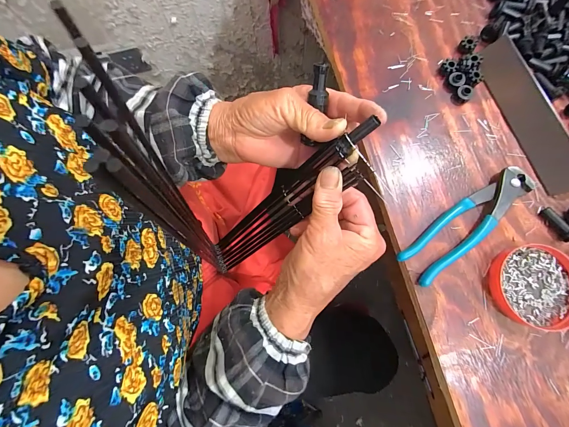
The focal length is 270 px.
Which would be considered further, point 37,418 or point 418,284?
point 418,284

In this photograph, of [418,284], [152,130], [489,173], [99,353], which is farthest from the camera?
[489,173]

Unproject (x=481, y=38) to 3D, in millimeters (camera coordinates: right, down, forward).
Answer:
(249, -221, 347)

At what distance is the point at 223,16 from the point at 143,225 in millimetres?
792

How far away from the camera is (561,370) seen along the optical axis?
26.0cm

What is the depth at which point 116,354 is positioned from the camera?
16.9 centimetres

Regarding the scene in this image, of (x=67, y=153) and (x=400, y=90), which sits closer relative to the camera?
(x=67, y=153)

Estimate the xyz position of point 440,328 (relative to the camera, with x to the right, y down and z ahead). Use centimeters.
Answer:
(15.3, 11.3, 27.0)

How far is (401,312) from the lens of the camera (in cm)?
99.0

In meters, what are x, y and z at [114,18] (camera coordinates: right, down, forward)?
(-0.434, -0.498, 0.701)

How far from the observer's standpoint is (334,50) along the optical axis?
35.5cm

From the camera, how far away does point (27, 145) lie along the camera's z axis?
6.21 inches

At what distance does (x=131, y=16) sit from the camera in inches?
27.91

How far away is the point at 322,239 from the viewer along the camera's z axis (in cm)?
20.9

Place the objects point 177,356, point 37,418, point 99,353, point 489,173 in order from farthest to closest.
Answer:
point 489,173
point 177,356
point 99,353
point 37,418

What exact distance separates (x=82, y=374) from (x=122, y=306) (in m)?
0.042

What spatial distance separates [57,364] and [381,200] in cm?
29.3

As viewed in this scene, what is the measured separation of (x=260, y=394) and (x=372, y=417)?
3.122 ft

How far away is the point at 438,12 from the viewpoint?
1.192ft

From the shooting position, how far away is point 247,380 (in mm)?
209

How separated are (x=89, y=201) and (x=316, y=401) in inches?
41.27

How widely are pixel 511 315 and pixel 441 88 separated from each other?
0.860 feet

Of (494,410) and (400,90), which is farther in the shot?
(400,90)
